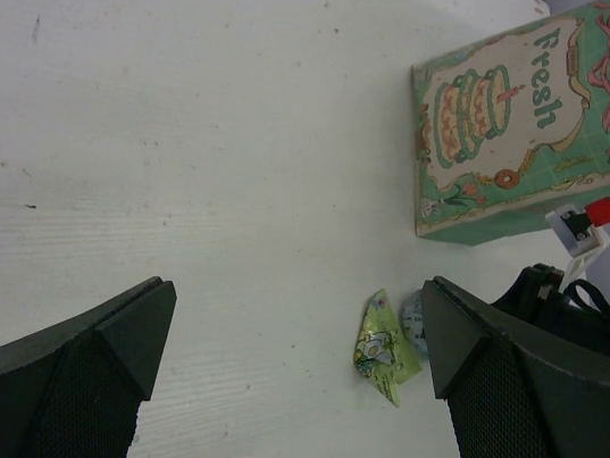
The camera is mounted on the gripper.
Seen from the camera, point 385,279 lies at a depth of 45.1 cm.
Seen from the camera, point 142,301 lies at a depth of 12.4 cm.
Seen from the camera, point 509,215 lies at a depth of 41.2 cm.
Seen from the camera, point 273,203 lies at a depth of 38.4 cm.
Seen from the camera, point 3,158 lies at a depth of 27.3 cm.
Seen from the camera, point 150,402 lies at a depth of 30.1 cm.
